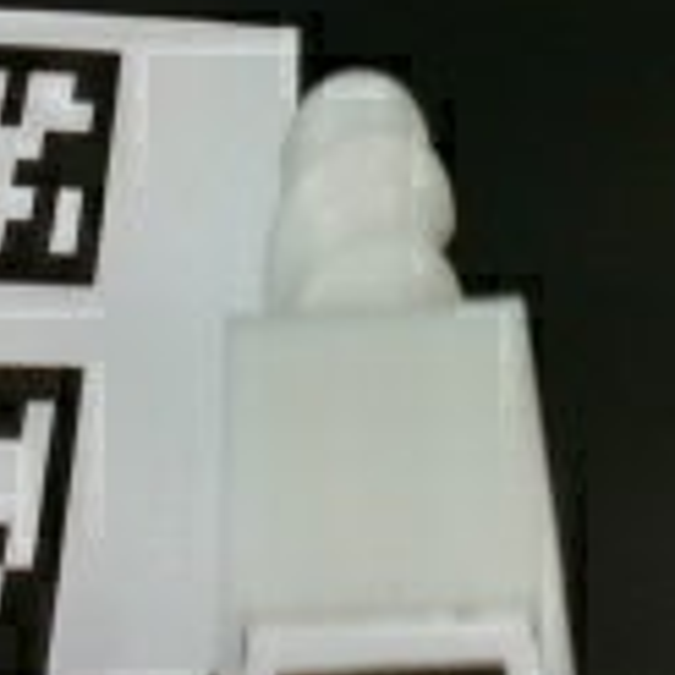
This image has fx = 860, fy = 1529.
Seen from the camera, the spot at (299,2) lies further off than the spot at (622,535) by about 6 cm.
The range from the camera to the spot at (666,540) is 20 cm.
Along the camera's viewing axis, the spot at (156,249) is 22 cm out.
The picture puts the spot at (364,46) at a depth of 25 cm.
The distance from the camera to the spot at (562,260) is 22 cm.
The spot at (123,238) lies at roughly 22 cm from the camera.
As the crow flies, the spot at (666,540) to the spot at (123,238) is 14 cm.
